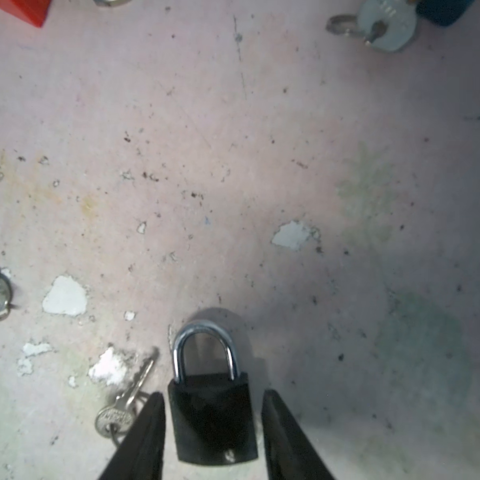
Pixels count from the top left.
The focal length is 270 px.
**Question:** If the arm must approach the black padlock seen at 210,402 from the side without crossing over the key seen at 114,421 in the image, should it come from the left or right?
**Answer:** right

**Question:** Would a hand coming straight in from the right edge of the frame pass the black padlock's horizontal position before reaching the key seen at 114,421's?
**Answer:** yes

